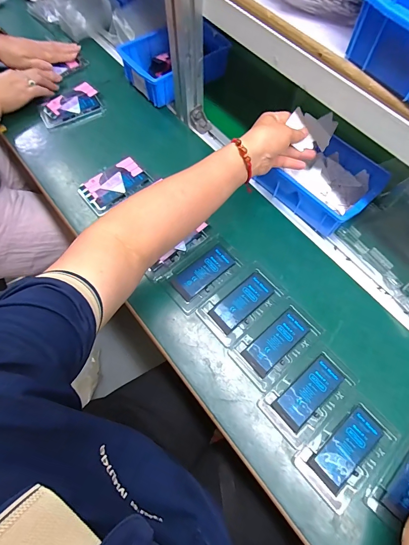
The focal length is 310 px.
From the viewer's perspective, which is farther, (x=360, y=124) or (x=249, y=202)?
(x=249, y=202)

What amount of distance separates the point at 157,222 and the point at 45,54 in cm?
55.2

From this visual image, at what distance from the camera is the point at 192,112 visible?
59.2 centimetres

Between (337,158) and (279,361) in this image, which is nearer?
(279,361)

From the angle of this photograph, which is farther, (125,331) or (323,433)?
(125,331)

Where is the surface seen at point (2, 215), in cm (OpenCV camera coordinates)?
(-45.1, -12.7, 68.3)

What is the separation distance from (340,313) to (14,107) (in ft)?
2.367

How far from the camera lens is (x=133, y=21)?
0.664 meters

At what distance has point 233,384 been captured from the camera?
422 mm

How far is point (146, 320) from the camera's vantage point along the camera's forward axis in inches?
18.02

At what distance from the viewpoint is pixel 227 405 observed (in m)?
0.413

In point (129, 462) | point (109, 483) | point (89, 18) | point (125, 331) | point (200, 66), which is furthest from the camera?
point (125, 331)

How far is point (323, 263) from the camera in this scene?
0.489 meters

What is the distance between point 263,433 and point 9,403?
0.323 metres

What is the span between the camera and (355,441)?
39.1 cm

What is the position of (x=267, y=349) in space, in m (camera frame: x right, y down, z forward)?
(0.089, 0.110, 0.434)

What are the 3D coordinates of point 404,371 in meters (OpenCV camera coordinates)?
(0.284, 0.140, 0.434)

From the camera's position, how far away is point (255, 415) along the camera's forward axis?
1.338 ft

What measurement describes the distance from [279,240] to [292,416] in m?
0.264

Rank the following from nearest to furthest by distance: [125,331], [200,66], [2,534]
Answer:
[2,534] < [200,66] < [125,331]

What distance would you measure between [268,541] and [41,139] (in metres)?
0.804

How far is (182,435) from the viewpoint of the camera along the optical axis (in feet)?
1.748

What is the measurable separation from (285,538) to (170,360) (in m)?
0.333
